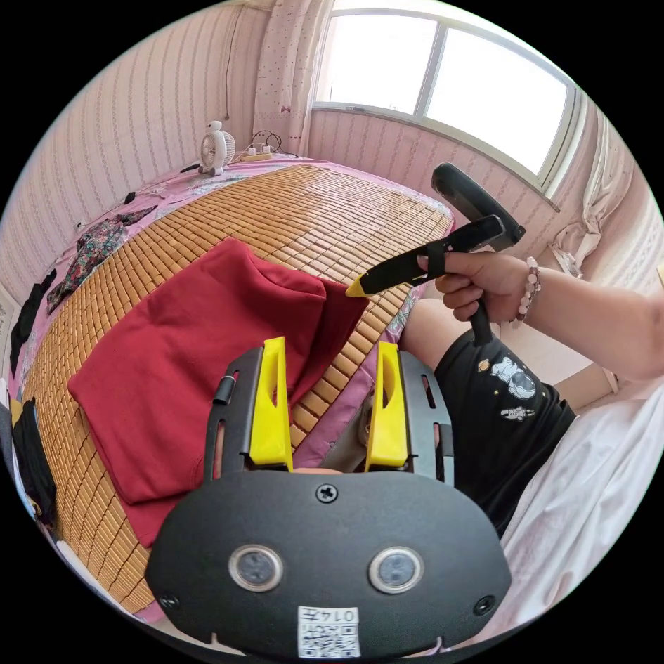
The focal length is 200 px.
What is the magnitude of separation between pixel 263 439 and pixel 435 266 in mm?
177

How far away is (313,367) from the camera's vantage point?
0.246 metres

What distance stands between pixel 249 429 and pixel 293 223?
0.520 m

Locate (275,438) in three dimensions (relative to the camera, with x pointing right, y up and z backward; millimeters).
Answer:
(-21, -39, -64)

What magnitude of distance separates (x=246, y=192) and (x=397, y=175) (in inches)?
46.84

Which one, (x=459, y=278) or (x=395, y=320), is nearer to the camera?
(x=459, y=278)

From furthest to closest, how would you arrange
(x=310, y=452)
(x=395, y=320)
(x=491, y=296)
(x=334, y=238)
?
(x=334, y=238) > (x=395, y=320) > (x=310, y=452) > (x=491, y=296)

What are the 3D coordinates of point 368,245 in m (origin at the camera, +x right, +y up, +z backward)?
(0.087, 0.208, -0.445)

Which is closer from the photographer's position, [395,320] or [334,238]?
[395,320]

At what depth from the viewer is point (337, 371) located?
0.274 meters

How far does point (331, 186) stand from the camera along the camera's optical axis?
661 millimetres

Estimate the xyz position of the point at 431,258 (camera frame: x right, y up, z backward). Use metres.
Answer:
(0.086, 0.065, -0.153)

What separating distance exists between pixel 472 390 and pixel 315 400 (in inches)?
8.26

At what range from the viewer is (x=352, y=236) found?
18.08 inches

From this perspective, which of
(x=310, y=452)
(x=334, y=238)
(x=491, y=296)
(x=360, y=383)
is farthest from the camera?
(x=334, y=238)

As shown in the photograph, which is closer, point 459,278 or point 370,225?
point 459,278

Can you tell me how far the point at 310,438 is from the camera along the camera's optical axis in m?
0.234

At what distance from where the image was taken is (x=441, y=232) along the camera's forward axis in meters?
0.554

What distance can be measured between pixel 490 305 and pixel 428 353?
0.151 meters

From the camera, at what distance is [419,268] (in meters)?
0.162

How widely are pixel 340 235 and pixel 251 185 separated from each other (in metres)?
0.513

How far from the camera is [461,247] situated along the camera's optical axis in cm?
14.3

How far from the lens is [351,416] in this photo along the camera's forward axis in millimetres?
282
